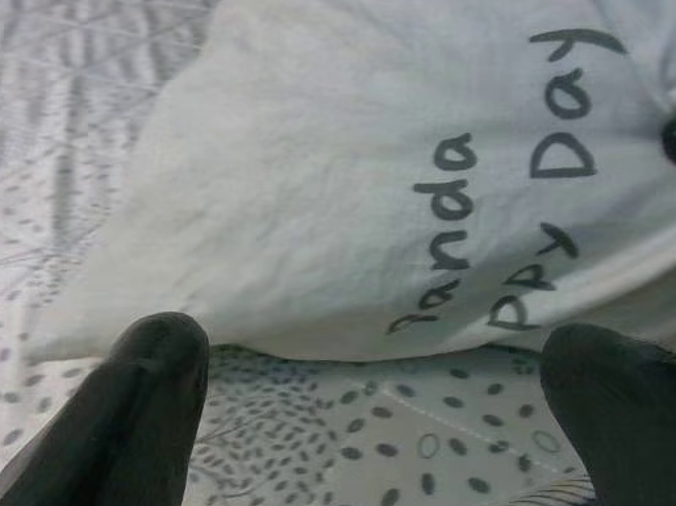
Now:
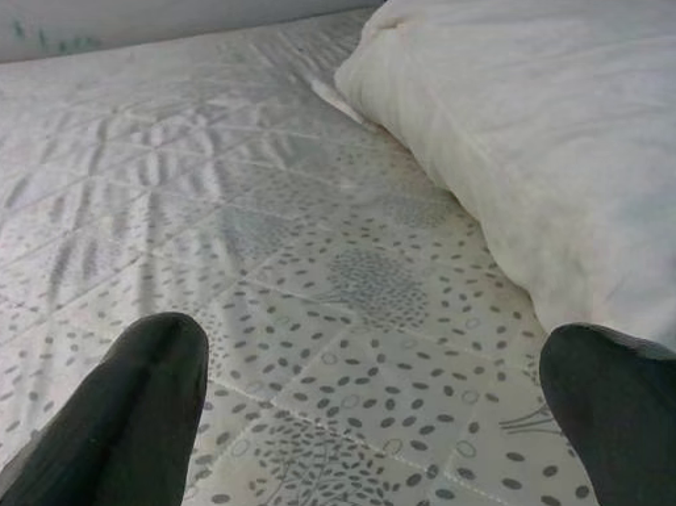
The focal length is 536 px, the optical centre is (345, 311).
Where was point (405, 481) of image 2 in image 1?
[340, 399]
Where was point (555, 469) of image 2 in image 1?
[500, 387]
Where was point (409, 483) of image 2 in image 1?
[344, 400]
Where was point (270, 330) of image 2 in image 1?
hidden
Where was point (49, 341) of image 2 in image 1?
out of view
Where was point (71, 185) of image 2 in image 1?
out of view
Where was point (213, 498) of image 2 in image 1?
hidden
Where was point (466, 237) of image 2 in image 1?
hidden
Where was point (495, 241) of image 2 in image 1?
hidden
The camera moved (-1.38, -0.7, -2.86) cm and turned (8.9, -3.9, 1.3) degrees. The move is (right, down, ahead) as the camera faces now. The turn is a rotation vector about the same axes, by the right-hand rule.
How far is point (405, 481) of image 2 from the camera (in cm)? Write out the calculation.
Same point in image 1: (340, 399)
Lens distortion: small
Corrected for the turn = (340, 399) rotated by (-8.9, 3.9, -1.3) degrees = (380, 487)
Parallax in x = 380 - 405 = -25 px
Pixels from centre = 380 - 345 = 35 px
Depth = (focal length * move right - pixels from centre * move ahead) / parallax = (536 * (-1.38) - 35 * (-2.86)) / (-25) = (-739.68 - (-100.1)) / (-25) = -639.58 / (-25) = 25.6 cm
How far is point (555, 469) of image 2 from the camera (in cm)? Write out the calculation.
Same point in image 1: (500, 387)
Lens distortion: small
Corrected for the turn = (500, 387) rotated by (-8.9, 3.9, -1.3) degrees = (550, 473)
Parallax in x = 550 - 555 = -5 px, too small to triangulate
Estimated depth: about 25.2 cm
